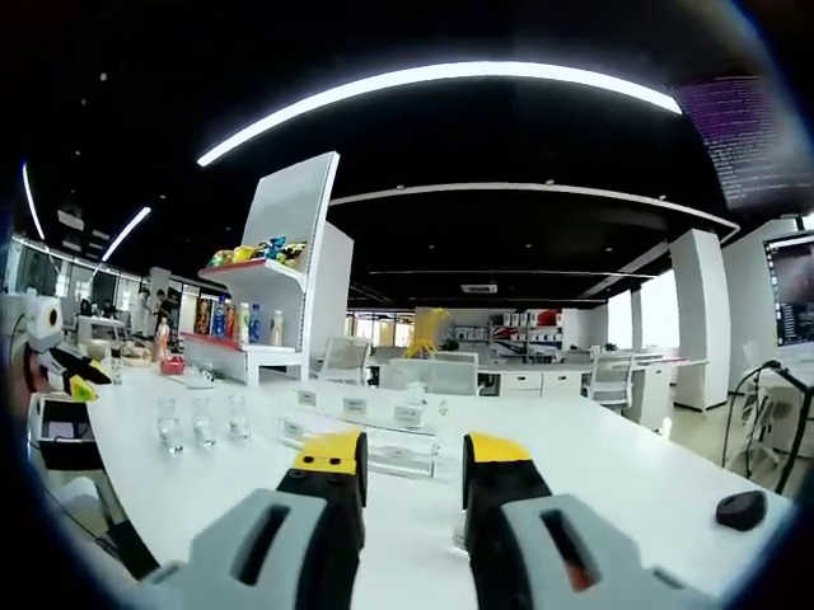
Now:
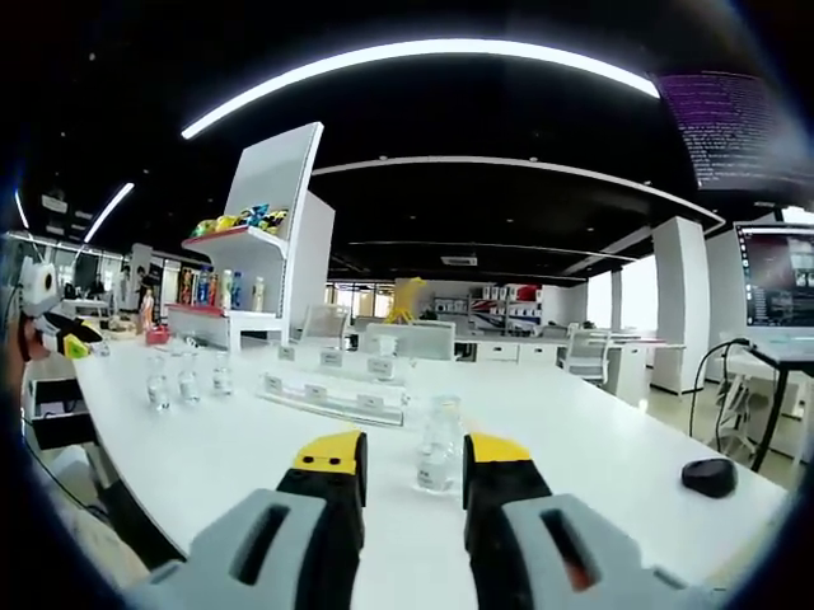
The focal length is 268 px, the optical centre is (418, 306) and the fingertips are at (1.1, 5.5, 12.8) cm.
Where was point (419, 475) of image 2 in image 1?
[453, 538]
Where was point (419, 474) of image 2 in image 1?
[454, 537]
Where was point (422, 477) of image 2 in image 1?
[457, 539]
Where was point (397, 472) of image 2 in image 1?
[429, 533]
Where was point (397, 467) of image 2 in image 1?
[429, 528]
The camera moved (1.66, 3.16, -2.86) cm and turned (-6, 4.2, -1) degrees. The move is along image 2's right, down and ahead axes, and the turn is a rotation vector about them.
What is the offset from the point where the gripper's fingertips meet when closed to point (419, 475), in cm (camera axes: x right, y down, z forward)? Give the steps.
In image 1: (453, 538)
Lens distortion: too large to triangulate
Estimated depth ≈ 25.4 cm
Right of the camera ≈ 0.1 cm
Down from the camera ≈ 18.8 cm
From the fingertips = (right, down, depth) - fingertips = (0.1, 18.8, 25.4) - (1.1, 5.5, 12.8) = (-1.0, 13.3, 12.6) cm
Between the fingers? no
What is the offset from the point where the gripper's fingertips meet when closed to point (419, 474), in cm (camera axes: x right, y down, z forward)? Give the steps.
In image 1: (454, 537)
Lens distortion: too large to triangulate
Estimated depth ≈ 25.5 cm
Right of the camera ≈ 0.1 cm
Down from the camera ≈ 18.7 cm
From the fingertips = (right, down, depth) - fingertips = (0.1, 18.7, 25.5) - (1.1, 5.5, 12.8) = (-1.0, 13.2, 12.7) cm
Between the fingers? no
